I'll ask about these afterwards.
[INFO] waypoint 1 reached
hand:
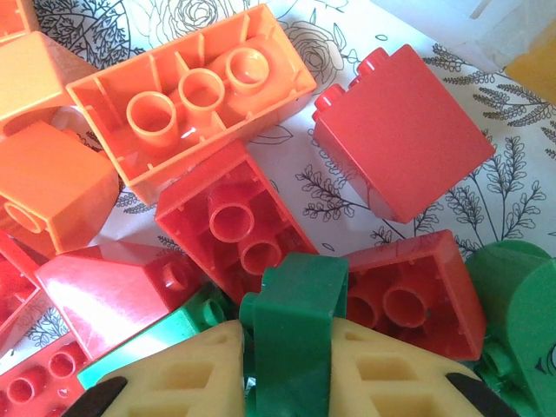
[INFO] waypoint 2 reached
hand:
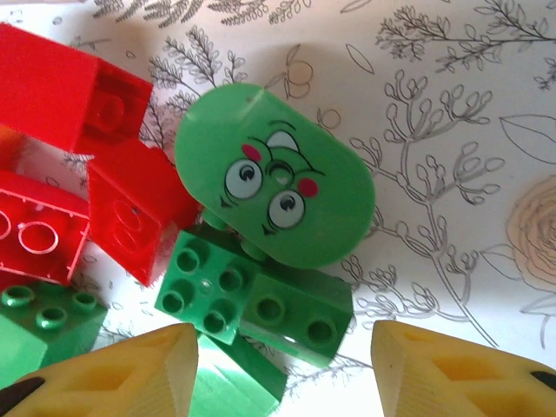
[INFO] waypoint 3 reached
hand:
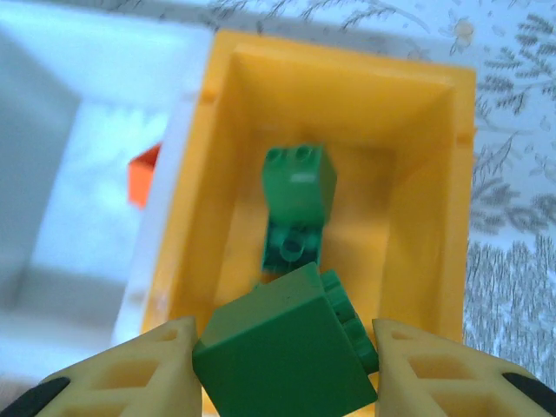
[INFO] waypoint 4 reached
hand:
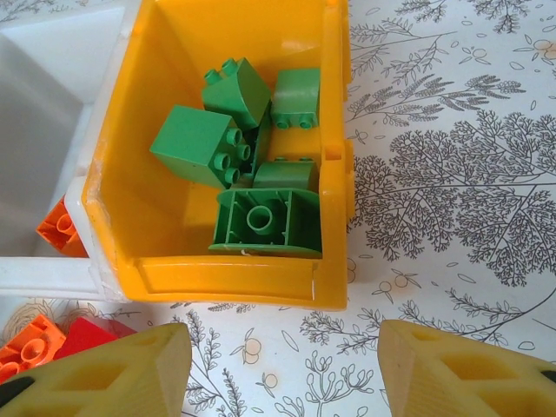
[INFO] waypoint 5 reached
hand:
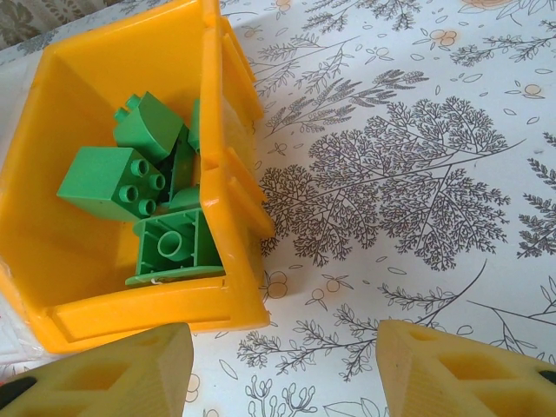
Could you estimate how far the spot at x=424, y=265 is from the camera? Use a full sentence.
The camera sees the spot at x=424, y=265 at a depth of 0.169 metres.
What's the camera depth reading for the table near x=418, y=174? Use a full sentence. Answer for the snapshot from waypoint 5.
Relative to the camera, the table near x=418, y=174 sits at a depth of 0.190 metres.
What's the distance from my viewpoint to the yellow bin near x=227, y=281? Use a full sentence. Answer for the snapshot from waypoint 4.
The depth of the yellow bin near x=227, y=281 is 0.168 metres.
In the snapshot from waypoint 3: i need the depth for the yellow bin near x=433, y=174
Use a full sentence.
Looking through the camera, the yellow bin near x=433, y=174 is about 0.155 metres away.
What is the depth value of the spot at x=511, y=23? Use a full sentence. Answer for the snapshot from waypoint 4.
The image puts the spot at x=511, y=23 at a depth of 0.231 metres.
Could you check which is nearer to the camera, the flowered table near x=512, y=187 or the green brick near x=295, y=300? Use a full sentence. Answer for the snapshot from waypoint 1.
Between the flowered table near x=512, y=187 and the green brick near x=295, y=300, the one more in the foreground is the green brick.
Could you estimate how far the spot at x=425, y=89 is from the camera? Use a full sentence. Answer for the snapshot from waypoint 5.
The camera depth at the spot at x=425, y=89 is 0.213 metres.
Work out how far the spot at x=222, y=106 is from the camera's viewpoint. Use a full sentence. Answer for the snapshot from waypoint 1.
The z-distance from the camera to the spot at x=222, y=106 is 0.102 metres.
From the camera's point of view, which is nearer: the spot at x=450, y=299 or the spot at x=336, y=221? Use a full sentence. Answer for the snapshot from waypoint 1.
Between the spot at x=336, y=221 and the spot at x=450, y=299, the nearer to the camera turns out to be the spot at x=450, y=299.
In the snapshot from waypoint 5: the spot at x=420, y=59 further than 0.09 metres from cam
Yes.
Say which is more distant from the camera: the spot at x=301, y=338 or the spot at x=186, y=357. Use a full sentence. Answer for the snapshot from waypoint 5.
Comparing the spot at x=301, y=338 with the spot at x=186, y=357, the object at greater depth is the spot at x=301, y=338.
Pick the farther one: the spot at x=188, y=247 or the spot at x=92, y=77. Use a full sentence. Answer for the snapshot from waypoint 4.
Of the spot at x=188, y=247 and the spot at x=92, y=77, the one sitting further away is the spot at x=92, y=77.
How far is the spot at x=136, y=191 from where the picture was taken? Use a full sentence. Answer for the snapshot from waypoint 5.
The z-distance from the camera to the spot at x=136, y=191 is 0.179 metres.
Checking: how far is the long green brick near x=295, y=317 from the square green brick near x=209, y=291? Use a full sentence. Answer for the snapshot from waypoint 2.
Measured point to point, the long green brick near x=295, y=317 and the square green brick near x=209, y=291 are 0.033 metres apart.
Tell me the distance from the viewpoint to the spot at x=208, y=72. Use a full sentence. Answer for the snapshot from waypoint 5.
The spot at x=208, y=72 sits 0.159 metres from the camera.
